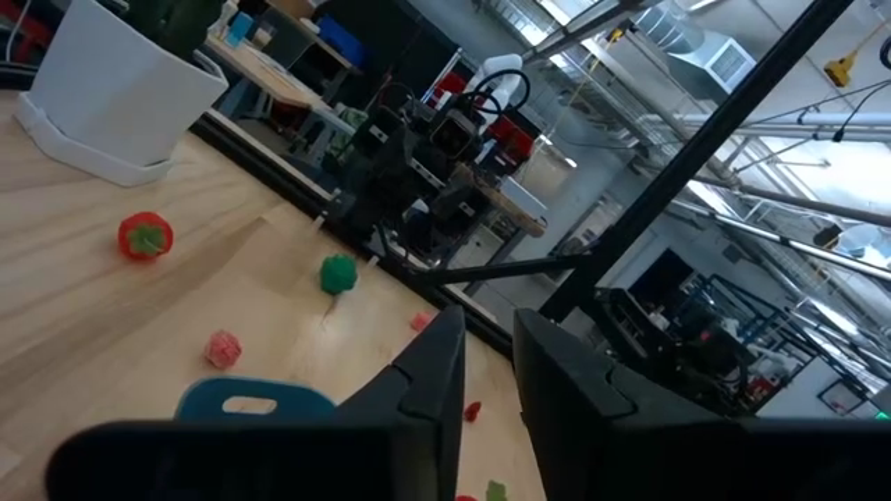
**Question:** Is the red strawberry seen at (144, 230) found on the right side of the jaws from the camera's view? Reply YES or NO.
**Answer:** NO

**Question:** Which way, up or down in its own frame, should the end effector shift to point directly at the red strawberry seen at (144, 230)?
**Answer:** down

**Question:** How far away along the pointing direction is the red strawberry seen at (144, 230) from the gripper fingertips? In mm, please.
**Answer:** 258 millimetres

